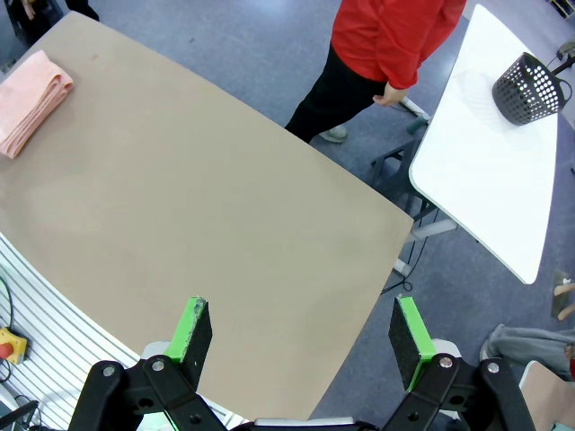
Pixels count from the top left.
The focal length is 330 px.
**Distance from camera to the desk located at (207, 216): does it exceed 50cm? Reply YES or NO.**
YES.

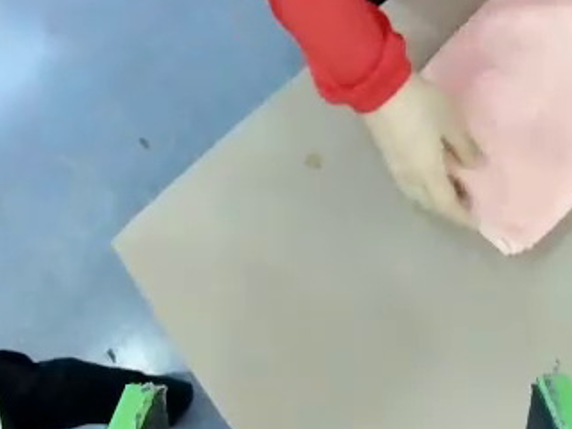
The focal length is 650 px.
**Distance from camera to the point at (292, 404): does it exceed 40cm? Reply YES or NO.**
YES.

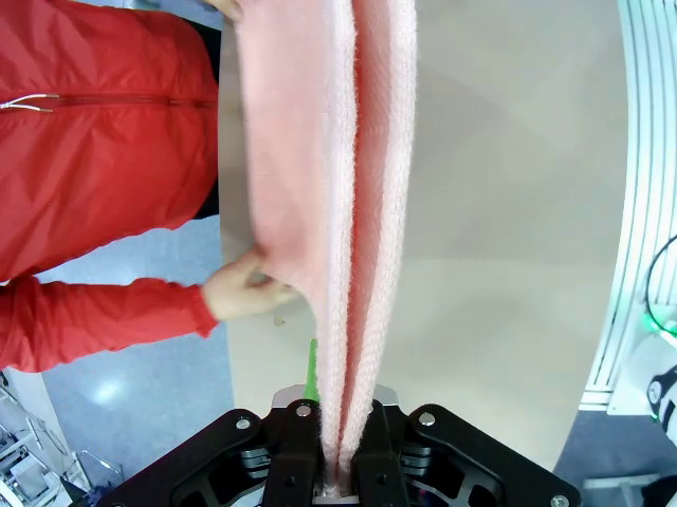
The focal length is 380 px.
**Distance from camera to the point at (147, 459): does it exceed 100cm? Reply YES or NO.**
YES.

